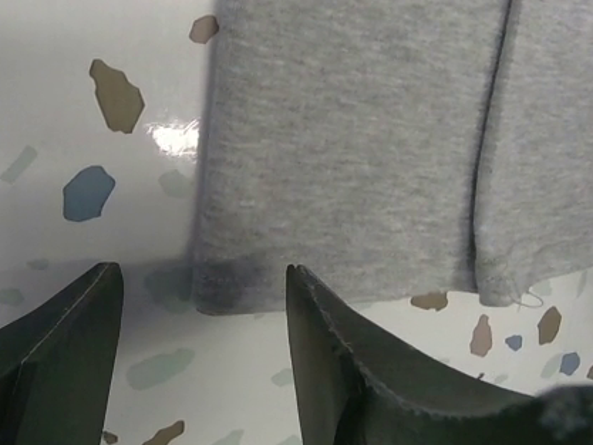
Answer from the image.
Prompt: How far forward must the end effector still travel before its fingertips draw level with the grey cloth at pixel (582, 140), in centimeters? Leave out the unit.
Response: 7.0

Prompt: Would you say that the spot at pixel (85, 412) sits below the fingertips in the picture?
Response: Yes.

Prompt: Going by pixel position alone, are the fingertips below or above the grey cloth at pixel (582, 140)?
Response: Below.

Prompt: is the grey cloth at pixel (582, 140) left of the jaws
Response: No.

